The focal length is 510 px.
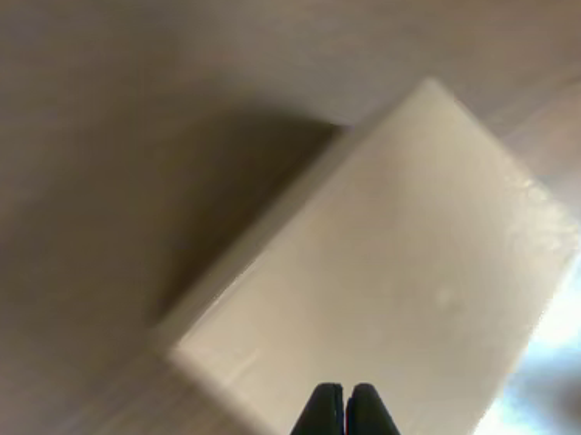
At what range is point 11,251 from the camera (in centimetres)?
27.9

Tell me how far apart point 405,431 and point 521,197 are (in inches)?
5.80

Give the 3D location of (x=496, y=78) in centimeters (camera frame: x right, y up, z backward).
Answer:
(18.4, 12.5, -43.1)

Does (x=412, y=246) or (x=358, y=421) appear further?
(x=412, y=246)

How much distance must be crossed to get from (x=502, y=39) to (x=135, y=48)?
31.7 centimetres

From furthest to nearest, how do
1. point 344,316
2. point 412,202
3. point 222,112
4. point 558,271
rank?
1. point 222,112
2. point 558,271
3. point 412,202
4. point 344,316

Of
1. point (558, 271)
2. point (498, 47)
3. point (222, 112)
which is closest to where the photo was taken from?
point (558, 271)

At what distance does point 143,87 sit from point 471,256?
21.5 cm

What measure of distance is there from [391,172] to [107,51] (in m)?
0.18

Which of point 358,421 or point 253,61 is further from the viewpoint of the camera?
point 253,61

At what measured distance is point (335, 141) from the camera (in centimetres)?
35.9

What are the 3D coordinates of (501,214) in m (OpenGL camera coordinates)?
(0.119, 0.002, -0.272)

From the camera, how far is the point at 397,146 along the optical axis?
0.25m

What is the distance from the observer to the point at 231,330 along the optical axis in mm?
211

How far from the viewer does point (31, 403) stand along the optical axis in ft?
0.90

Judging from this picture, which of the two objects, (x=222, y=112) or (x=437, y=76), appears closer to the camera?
(x=222, y=112)

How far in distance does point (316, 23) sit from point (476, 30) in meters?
0.16

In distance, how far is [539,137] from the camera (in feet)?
1.46

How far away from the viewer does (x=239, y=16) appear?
34.4cm

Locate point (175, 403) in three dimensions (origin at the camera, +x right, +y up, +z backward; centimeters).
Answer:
(-6.5, -10.8, -29.9)

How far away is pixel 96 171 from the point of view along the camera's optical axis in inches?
11.80

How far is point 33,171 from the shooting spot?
288 millimetres

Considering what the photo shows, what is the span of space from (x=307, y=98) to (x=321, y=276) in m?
0.17
